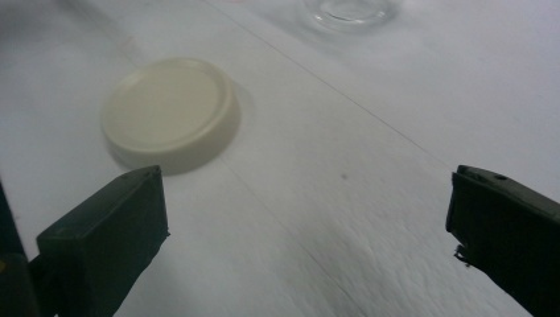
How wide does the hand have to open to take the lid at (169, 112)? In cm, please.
7.6
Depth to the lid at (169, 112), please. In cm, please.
17.1
